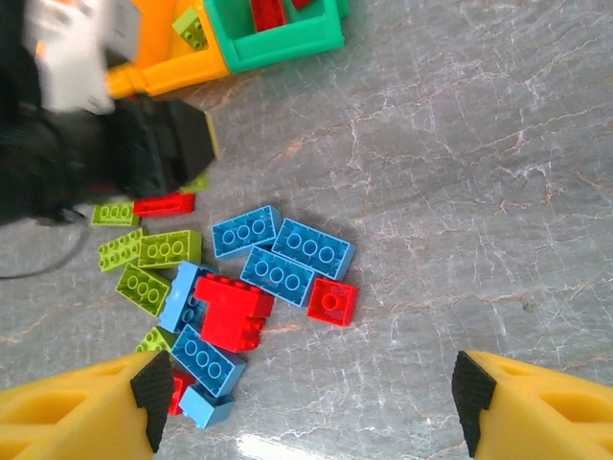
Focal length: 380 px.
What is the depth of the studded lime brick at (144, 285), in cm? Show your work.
Actual span ~ 3.3 cm
Edge pixels: (136, 303), (151, 273)
Apparent span = sqrt((151 - 136)**2 + (303 - 273)**2) = 34 px
Distance from the camera = focal length * actual span / apparent span = 380 * 3.3 / 34 = 36.9 cm
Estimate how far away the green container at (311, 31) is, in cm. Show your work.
Actual span ~ 12.3 cm
Edge pixels: (216, 36), (343, 36)
Apparent span = 343 - 216 = 127 px
Distance from the camera = focal length * actual span / apparent span = 380 * 12.3 / 127 = 36.8 cm
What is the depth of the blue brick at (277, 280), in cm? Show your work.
Actual span ~ 3.1 cm
Edge pixels: (272, 293), (286, 259)
Apparent span = sqrt((286 - 272)**2 + (293 - 259)**2) = 37 px
Distance from the camera = focal length * actual span / apparent span = 380 * 3.1 / 37 = 31.8 cm
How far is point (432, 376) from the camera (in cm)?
27.6
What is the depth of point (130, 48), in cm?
24.1
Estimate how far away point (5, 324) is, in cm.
47.0
